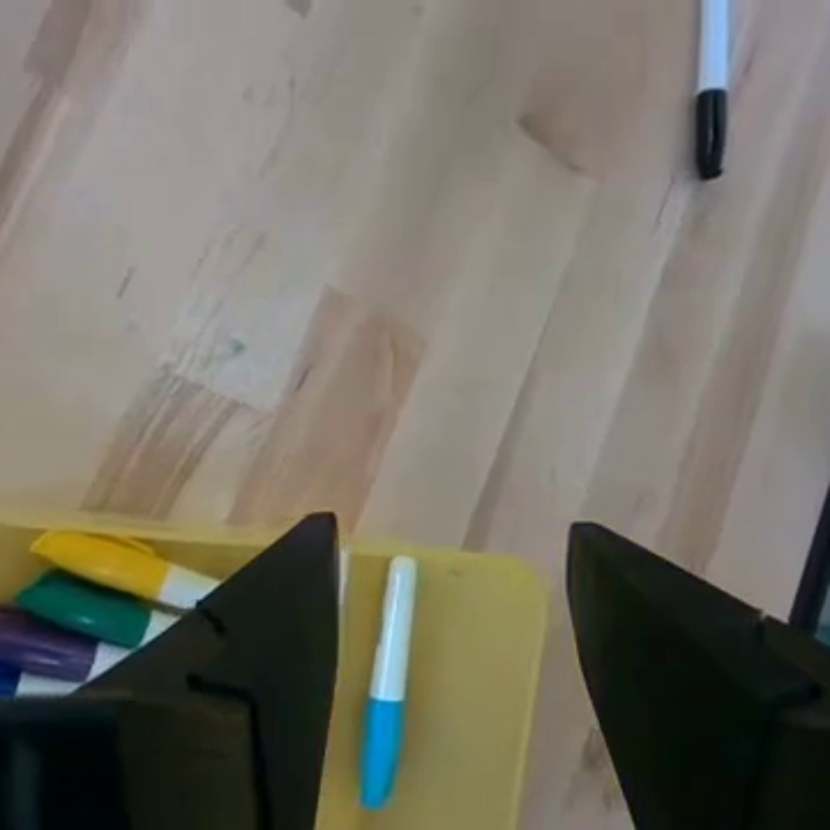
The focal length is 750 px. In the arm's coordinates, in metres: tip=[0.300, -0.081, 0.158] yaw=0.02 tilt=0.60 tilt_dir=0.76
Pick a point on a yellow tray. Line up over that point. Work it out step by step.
Yellow tray: pixel (496, 605)
Spot straight below the gripper: (219, 499)
Offset right in the picture ~ 0.077 m
Offset up in the picture ~ -0.034 m
Picture right, in the arm's axes = (cos(yaw), sin(yaw)) = (cos(0.02), sin(0.02)) = (1.000, 0.020)
Picture up, in the arm's axes = (-sin(yaw), cos(yaw)) = (-0.020, 1.000)
Move = offset right * picture right + offset up * picture up = 0.077 * (1.000, 0.020) + (-0.034) * (-0.020, 1.000) = (0.078, -0.032) m
Target = tip + move = (0.300, -0.081) + (0.078, -0.032) = (0.378, -0.113) m
Length of the move = sqrt(0.078**2 + (-0.032)**2) = 0.084 m
Lined up before moving (within 0.02 m)? 0.084 >= 0.02, so no
